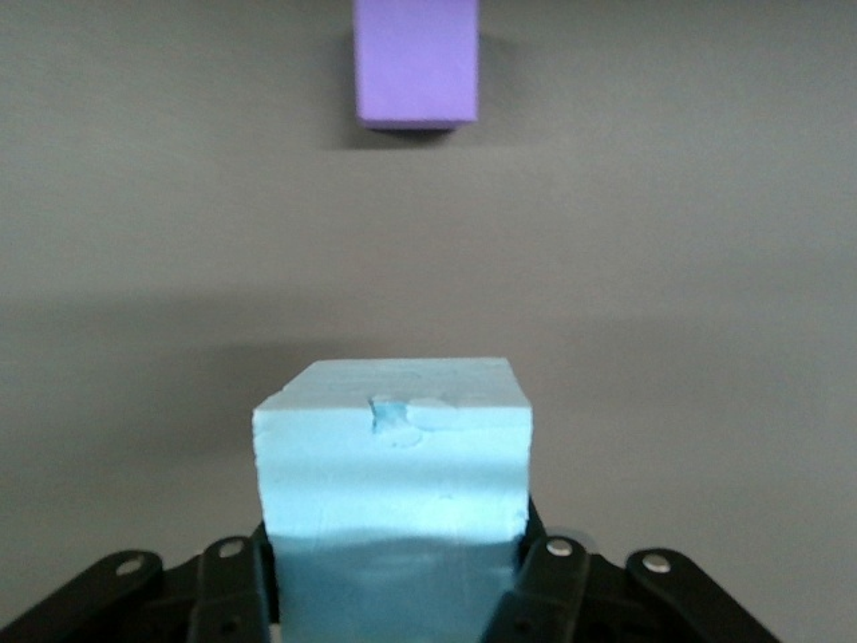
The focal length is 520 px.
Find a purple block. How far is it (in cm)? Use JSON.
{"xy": [415, 46], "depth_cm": 26.4}
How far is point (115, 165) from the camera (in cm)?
31.7
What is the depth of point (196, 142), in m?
0.319
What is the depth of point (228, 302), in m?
0.347
